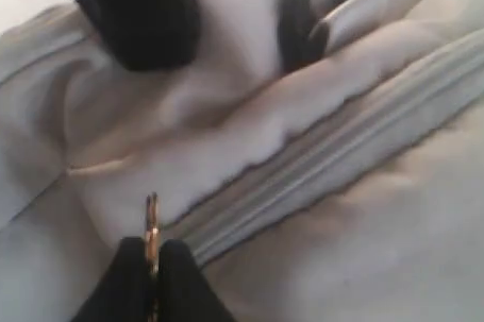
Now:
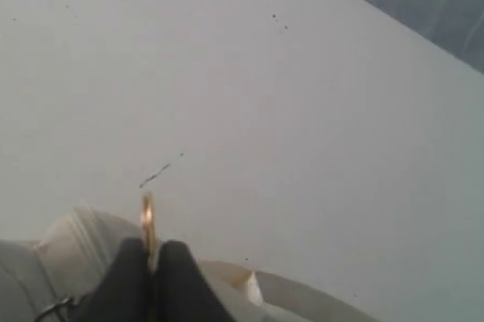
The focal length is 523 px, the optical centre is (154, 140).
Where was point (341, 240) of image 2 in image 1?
out of view
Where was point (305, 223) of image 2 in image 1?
out of view
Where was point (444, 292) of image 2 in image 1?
out of view
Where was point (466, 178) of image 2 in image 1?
out of view
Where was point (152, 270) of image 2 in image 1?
on the gripper
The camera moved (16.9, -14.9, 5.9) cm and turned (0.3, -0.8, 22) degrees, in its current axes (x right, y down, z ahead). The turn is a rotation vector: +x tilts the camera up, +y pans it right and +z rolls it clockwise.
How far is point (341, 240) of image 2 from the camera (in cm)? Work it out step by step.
Same point in image 1: out of view, so can't triangulate
Estimated depth ≈ 34.5 cm
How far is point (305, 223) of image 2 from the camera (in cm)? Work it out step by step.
Same point in image 1: out of view, so can't triangulate
Estimated depth ≈ 35.4 cm
